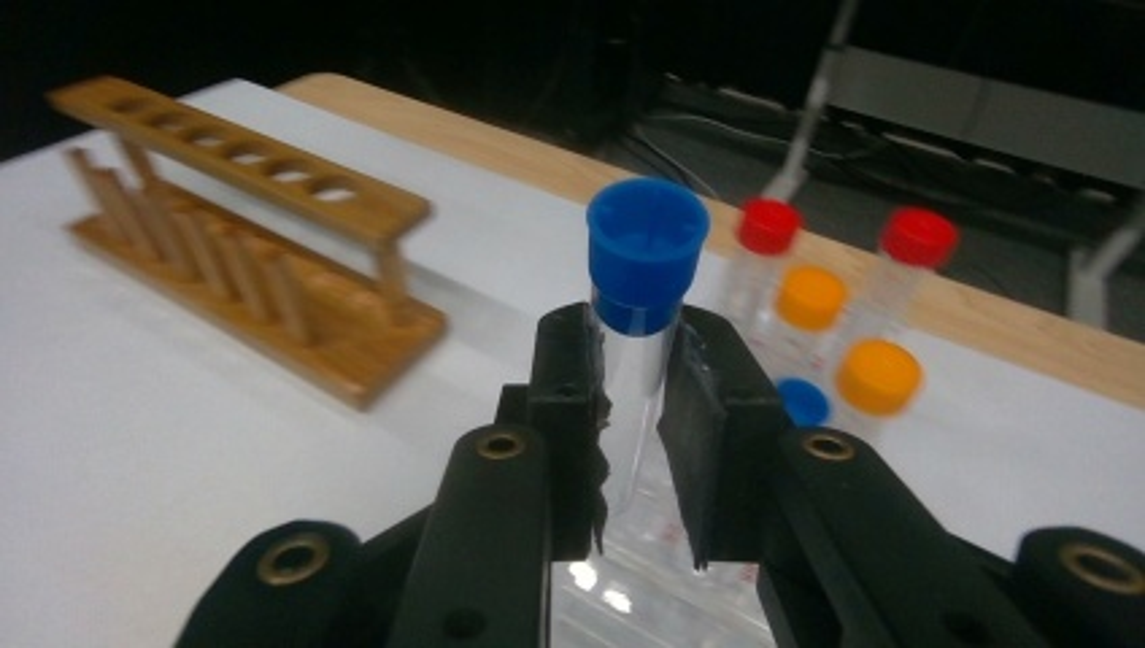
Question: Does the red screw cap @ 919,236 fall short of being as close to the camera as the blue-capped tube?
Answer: Yes.

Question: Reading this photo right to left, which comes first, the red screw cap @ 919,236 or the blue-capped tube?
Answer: The red screw cap.

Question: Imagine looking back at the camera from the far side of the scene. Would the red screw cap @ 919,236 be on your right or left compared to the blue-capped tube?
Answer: Left.

